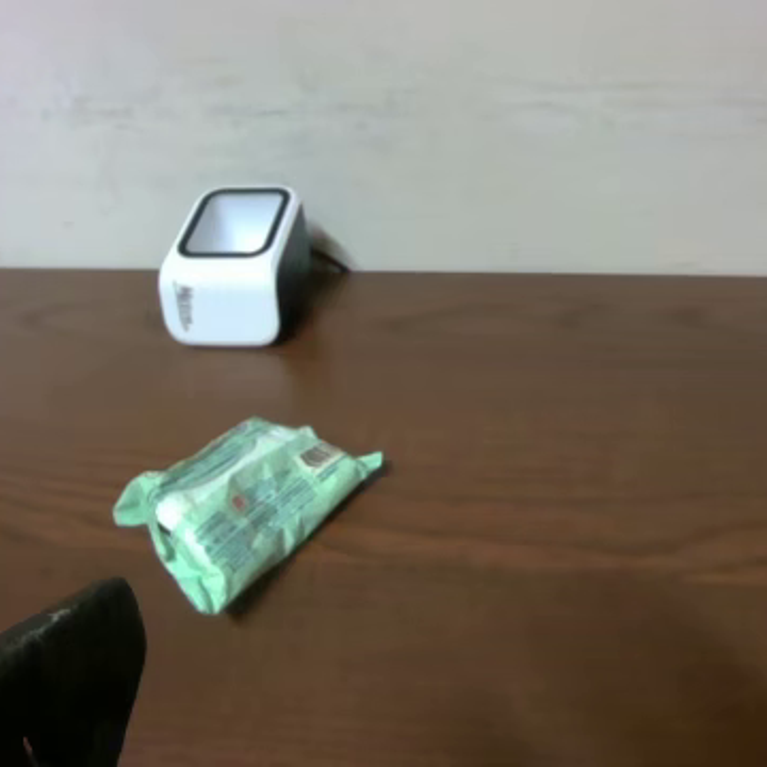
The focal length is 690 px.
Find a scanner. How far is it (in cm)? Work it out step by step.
Position in the image: (235, 269)
Edges: (162, 266), (309, 266)
Size in the image = 309 - 162 = 147 px
True size ~ 11.0 cm
Distance from the camera = focal length * true size / size in the image = 690 * 11.0 / 147 = 51.6 cm
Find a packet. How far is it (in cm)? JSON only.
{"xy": [246, 508], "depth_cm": 31.1}
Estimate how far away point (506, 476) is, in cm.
37.4
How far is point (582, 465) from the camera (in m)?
0.379
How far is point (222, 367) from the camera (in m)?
0.484
